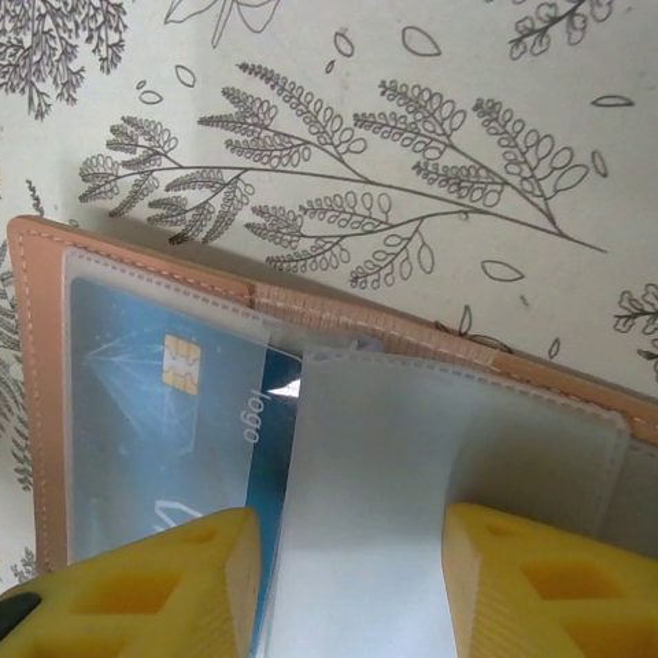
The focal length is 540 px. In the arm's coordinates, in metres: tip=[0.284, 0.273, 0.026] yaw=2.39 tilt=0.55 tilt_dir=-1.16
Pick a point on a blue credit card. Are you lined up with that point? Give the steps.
Blue credit card: at (184, 405)
Spot straight below the gripper: (367, 515)
Offset right in the image ≈ -0.038 m
Offset up in the image ≈ 0.018 m
Image right, in the arm's axes = (cos(yaw), sin(yaw)) = (cos(2.39), sin(2.39)) = (-0.731, 0.683)
Image up, in the arm's axes = (-sin(yaw), cos(yaw)) = (-0.683, -0.731)
Move = offset right × image right + offset up × image up = -0.038 × (-0.731, 0.683) + 0.018 × (-0.683, -0.731) = (0.015, -0.039) m
Target = tip + move = (0.284, 0.273) + (0.015, -0.039) = (0.299, 0.234) m
Distance to move = √(0.015² + (-0.039)²) = 0.042 m
Lined up (within 0.02 m)? 0.042 ≥ 0.02, so no
